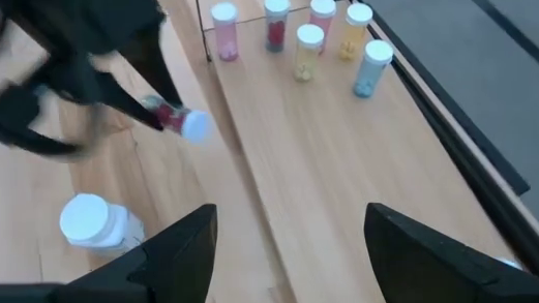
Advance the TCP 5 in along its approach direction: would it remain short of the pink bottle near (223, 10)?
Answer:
Yes
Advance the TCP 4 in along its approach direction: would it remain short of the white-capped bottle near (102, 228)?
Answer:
Yes
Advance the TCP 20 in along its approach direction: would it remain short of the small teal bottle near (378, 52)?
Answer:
No
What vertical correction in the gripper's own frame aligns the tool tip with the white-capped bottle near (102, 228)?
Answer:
90 mm down
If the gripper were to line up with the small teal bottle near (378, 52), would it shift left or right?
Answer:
Right
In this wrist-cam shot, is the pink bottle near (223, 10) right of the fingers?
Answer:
No
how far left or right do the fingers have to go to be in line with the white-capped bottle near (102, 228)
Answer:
141 mm left
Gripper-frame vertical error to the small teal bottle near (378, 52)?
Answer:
41 mm up
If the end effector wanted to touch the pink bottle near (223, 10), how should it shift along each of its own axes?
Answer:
52 mm left, 79 mm up, 280 mm forward
